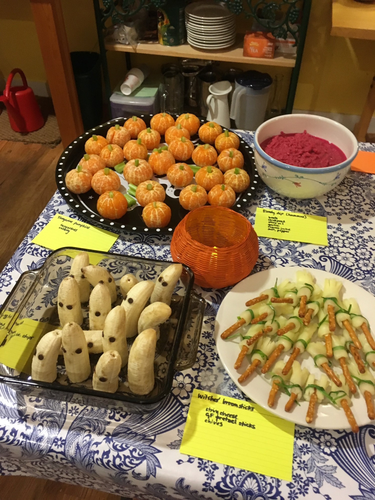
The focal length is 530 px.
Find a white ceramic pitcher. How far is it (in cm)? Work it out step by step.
Pixel: (219, 103)
Edges: (219, 81), (219, 124)
Span in the image = 124 - 81 = 43 px
Physical span ≈ 15.3 cm
Distance = focal length * physical span / span in the image = 530 * 15.3 / 43 = 188.6 cm
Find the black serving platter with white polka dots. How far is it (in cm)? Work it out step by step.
Pixel: (136, 210)
Edges: (57, 183), (255, 188)
Span in the image = sqrt((255 - 57)^2 + (188 - 183)^2) = 198 px
Physical span ≈ 40.5 cm
Distance = focal length * physical span / span in the image = 530 * 40.5 / 198 = 108.4 cm
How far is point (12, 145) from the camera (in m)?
2.161
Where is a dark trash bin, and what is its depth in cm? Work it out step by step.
Pixel: (88, 86)
Edges: (84, 52), (92, 127)
Span in the image = sqrt((92 - 84)^2 + (127 - 52)^2) = 75 px
Physical span ≈ 29.1 cm
Distance = focal length * physical span / span in the image = 530 * 29.1 / 75 = 205.6 cm
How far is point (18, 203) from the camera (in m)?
1.876
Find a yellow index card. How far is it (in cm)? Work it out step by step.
Pixel: (238, 435)
Edges: (187, 415), (292, 456)
Span in the image = sqrt((292 - 187)^2 + (456 - 415)^2) = 113 px
Physical span ≈ 16.4 cm
Distance = focal length * physical span / span in the image = 530 * 16.4 / 113 = 76.9 cm
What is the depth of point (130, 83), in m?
1.904
